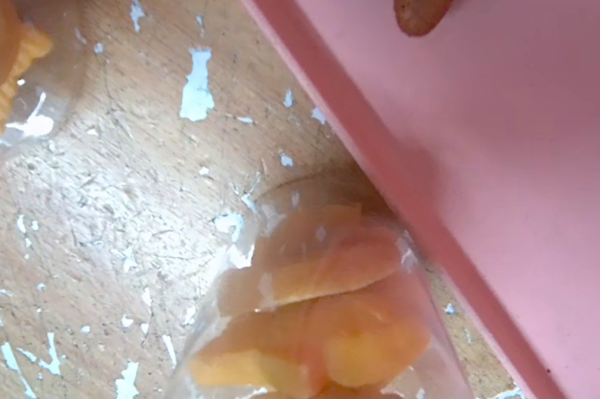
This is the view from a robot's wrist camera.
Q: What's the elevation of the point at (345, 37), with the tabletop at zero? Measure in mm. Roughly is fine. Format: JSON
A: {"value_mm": 0}
